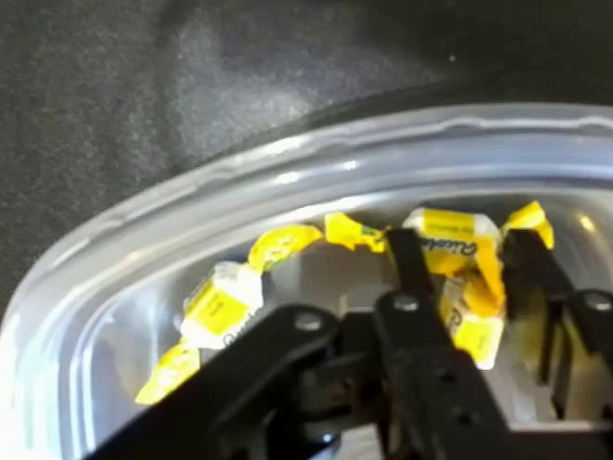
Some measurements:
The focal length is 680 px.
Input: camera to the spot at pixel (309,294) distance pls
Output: It's about 18.7 centimetres away.
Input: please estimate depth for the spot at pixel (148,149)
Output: Somewhere near 18.5 centimetres.
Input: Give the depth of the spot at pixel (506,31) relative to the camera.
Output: About 16.6 centimetres from the camera.
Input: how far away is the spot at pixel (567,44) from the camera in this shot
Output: About 16.5 centimetres.
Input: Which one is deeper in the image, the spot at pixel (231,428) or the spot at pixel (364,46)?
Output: the spot at pixel (364,46)
